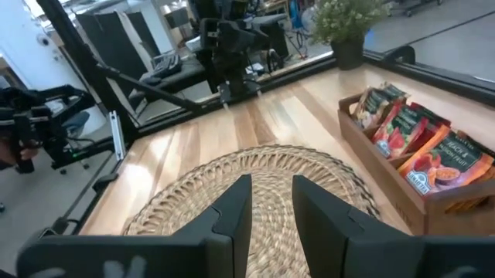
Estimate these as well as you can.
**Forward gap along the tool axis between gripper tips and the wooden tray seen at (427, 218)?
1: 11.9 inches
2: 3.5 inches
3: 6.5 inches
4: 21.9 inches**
2

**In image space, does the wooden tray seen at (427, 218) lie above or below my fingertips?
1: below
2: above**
1

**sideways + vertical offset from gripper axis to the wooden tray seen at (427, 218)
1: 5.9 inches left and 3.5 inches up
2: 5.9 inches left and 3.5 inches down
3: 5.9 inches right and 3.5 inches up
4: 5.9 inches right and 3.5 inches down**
4

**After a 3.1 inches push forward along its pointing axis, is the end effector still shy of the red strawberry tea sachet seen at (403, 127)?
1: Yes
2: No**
1

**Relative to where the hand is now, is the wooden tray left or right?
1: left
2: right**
2

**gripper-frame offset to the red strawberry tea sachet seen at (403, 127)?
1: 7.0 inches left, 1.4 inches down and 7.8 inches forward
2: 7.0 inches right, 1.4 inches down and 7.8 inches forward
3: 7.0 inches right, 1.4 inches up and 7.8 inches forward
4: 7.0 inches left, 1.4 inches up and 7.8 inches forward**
2

